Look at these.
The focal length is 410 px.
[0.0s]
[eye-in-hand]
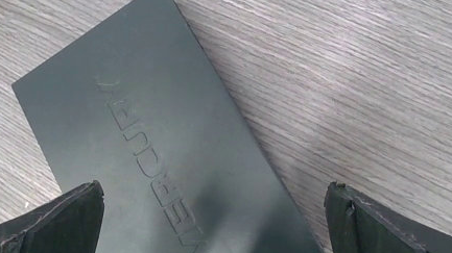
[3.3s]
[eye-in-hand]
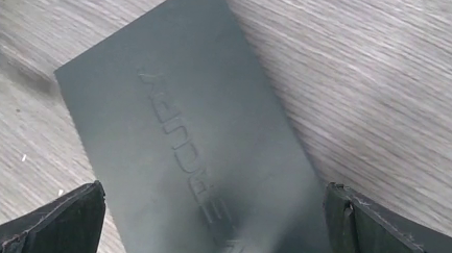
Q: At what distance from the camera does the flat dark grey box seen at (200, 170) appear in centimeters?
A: 19.3 centimeters
